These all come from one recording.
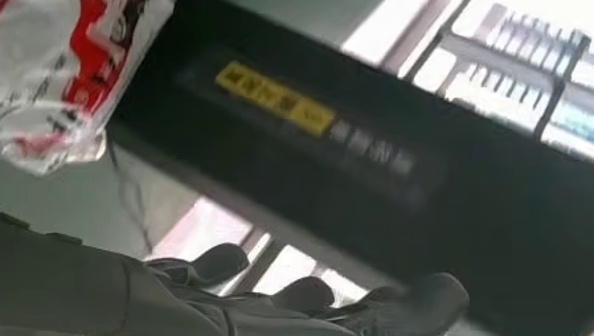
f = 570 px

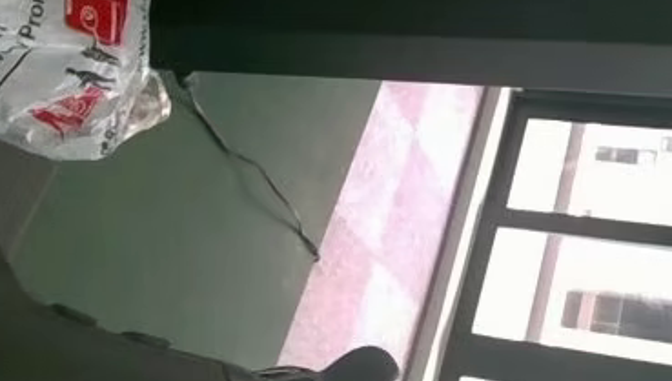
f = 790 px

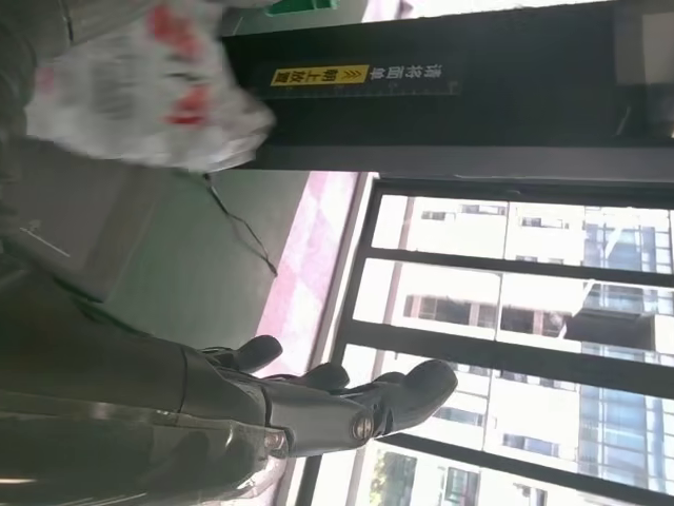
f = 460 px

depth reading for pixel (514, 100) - 0.330 metres
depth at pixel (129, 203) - 0.421 metres
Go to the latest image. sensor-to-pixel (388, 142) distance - 0.349 metres
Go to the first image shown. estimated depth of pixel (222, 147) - 0.374 metres
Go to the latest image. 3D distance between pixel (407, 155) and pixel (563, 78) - 0.122 metres
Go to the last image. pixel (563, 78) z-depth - 0.325 metres
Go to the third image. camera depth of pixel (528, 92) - 0.330 metres
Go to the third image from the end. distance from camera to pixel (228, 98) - 0.396 metres
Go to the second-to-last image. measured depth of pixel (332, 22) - 0.371 metres
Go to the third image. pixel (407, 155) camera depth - 0.351 metres
